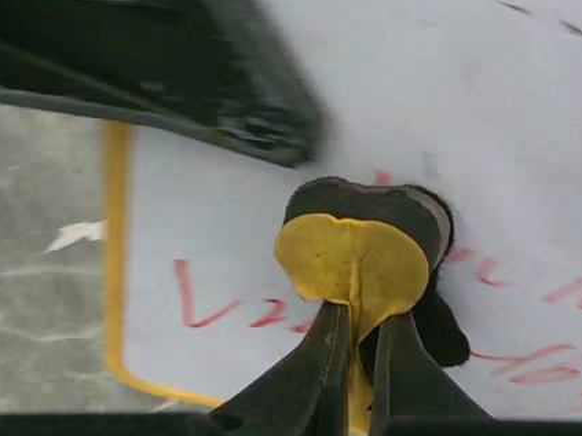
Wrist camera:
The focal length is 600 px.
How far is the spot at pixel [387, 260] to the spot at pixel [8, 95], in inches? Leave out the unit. 2.9
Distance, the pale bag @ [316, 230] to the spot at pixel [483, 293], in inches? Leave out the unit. No pale bag in this image
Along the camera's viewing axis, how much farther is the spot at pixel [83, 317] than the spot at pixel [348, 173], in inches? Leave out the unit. 5.2
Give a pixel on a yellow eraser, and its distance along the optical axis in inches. [355, 260], 5.0 inches
